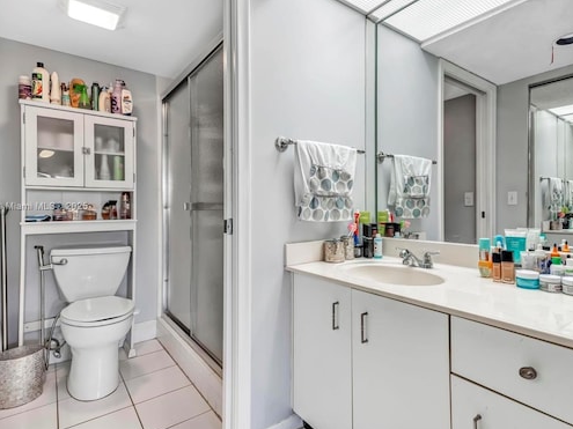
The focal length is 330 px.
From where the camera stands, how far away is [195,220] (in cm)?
229

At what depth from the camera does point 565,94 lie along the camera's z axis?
1.14 metres

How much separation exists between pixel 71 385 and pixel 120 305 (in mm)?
469

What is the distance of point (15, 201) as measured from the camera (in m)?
2.19

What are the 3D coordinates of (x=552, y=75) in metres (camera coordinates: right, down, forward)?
(1.03, -0.54, 1.18)

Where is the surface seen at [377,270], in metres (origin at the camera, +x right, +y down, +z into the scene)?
(0.44, 0.26, 1.54)

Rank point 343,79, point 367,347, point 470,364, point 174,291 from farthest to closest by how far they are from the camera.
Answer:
point 174,291, point 343,79, point 367,347, point 470,364

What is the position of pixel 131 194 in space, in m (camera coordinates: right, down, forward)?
(-1.12, -0.15, 2.48)

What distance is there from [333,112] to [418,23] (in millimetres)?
649

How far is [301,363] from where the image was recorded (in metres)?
1.47

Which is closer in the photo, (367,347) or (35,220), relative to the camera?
(367,347)

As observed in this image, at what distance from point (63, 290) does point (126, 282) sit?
0.41 m

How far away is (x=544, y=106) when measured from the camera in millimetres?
1214

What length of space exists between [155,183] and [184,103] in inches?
27.1

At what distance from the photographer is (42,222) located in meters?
2.15

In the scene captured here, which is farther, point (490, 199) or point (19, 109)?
point (19, 109)

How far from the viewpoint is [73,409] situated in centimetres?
183

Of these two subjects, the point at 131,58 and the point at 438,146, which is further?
the point at 131,58

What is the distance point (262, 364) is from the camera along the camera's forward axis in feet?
4.83

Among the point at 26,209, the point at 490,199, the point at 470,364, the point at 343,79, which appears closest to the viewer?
the point at 470,364

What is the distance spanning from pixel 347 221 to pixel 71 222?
179 cm

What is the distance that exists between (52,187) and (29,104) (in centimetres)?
51

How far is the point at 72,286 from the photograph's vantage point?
7.38ft
